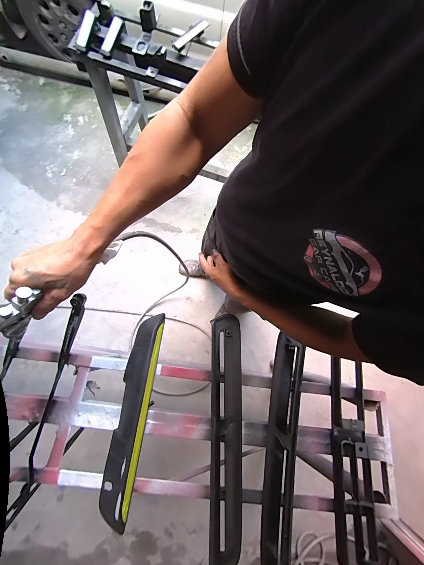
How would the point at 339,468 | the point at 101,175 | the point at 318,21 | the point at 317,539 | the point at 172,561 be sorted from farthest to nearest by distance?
the point at 101,175, the point at 317,539, the point at 172,561, the point at 339,468, the point at 318,21

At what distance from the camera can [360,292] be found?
8.83 inches

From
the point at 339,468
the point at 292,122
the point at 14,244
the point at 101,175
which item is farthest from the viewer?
the point at 101,175

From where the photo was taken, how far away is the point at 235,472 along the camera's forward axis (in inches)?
19.86

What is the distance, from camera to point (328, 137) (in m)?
0.169

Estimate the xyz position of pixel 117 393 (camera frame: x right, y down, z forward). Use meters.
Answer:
(-0.485, 0.566, 1.127)

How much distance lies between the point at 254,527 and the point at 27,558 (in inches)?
45.73

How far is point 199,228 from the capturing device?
155.1 cm

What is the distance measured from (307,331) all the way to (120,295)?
126.1cm

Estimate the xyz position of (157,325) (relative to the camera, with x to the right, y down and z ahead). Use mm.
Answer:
(-143, 111, 576)

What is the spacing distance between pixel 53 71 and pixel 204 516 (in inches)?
128.91

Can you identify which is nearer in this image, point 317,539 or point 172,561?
point 172,561

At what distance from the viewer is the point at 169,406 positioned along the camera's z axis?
120.1 centimetres

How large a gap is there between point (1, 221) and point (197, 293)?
1.468m

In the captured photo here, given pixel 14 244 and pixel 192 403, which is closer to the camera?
pixel 192 403

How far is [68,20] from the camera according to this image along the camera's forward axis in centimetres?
151.7

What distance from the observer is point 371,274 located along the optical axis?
0.203 metres

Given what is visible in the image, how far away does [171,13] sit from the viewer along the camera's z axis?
48.11 inches

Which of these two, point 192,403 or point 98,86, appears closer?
point 98,86

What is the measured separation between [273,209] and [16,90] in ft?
9.207

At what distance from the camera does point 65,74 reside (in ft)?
5.886

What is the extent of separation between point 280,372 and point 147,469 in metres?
1.020

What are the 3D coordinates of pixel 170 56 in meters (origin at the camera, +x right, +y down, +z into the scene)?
(-0.150, -0.821, 0.800)
